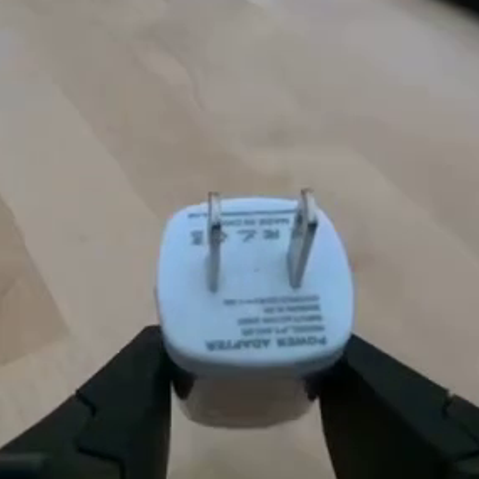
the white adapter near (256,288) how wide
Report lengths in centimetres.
Approximately 3.0 cm.
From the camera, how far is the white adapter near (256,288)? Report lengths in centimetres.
Approximately 8.6 cm.
